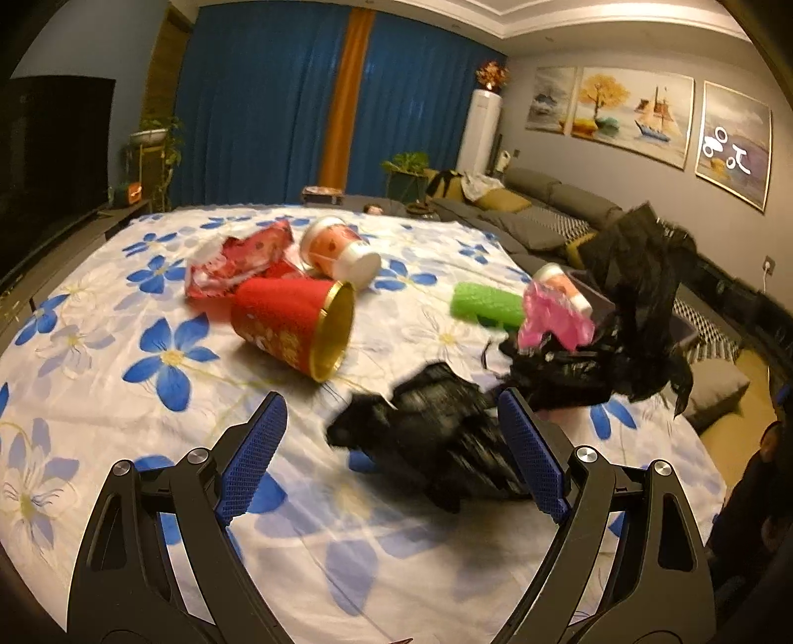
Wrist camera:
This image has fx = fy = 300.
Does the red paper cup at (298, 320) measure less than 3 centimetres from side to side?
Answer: no
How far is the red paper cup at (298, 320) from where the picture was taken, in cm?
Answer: I'd estimate 19.3 centimetres.
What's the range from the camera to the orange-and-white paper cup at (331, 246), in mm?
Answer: That's 321 millimetres.
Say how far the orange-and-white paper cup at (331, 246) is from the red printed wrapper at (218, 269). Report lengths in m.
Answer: Close to 0.125 metres.
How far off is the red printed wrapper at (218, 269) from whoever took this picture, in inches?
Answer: Close to 10.1 inches.
